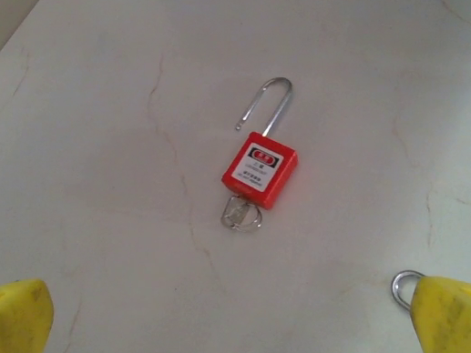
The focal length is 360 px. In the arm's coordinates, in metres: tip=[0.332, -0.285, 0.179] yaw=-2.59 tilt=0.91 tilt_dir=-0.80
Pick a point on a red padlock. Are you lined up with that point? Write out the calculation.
Red padlock: pixel (261, 169)
Going straight down, the gripper lands at: (297, 316)
Offset right in the picture ≈ -0.015 m
Offset up in the picture ≈ 0.096 m
Picture right, in the arm's axes = (cos(yaw), sin(yaw)) = (cos(-2.59), sin(-2.59)) = (-0.852, -0.524)
Picture up, in the arm's axes = (-sin(yaw), cos(yaw)) = (0.524, -0.852)
Move = offset right × picture right + offset up × picture up = -0.015 × (-0.852, -0.524) + 0.096 × (0.524, -0.852) = (0.063, -0.074) m
New position = tip + move = (0.332, -0.285) + (0.063, -0.074) = (0.395, -0.359) m
Length of the move = √(0.063² + (-0.074)²) = 0.097 m
Lined up (within 0.02 m)? 0.097 ≥ 0.02, so no
